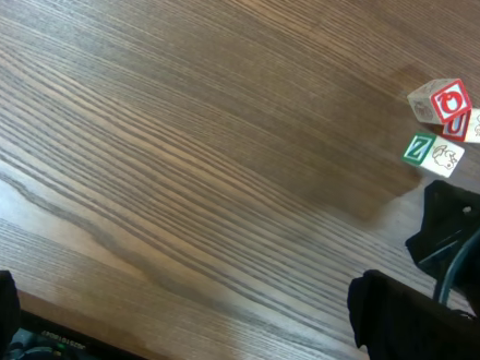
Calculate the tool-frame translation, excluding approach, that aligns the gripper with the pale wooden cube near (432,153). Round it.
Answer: right by 21 centimeters, down by 6 centimeters
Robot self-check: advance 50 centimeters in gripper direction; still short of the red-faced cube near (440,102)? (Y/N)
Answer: N
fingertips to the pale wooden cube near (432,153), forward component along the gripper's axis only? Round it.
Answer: 21 centimeters
